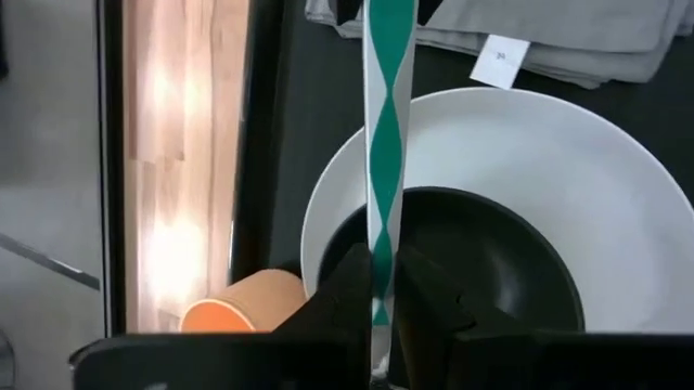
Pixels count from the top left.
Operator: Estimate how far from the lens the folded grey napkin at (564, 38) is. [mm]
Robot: 217 mm
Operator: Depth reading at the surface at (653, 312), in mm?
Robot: 212 mm
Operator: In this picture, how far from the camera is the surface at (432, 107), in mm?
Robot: 247 mm
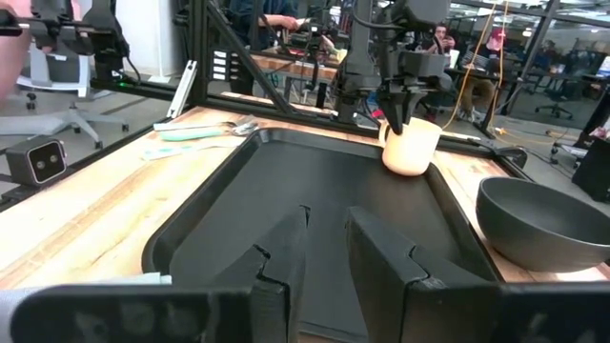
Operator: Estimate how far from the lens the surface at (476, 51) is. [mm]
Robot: 3384 mm
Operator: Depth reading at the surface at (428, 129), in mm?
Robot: 533 mm
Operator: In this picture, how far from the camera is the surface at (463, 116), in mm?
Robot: 3681 mm
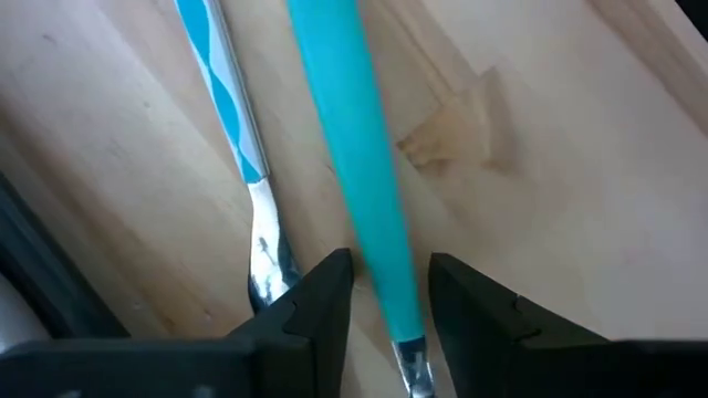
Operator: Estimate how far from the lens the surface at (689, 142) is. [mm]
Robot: 126 mm
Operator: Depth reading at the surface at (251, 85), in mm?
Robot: 110 mm
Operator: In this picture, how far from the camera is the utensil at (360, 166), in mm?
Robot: 102 mm
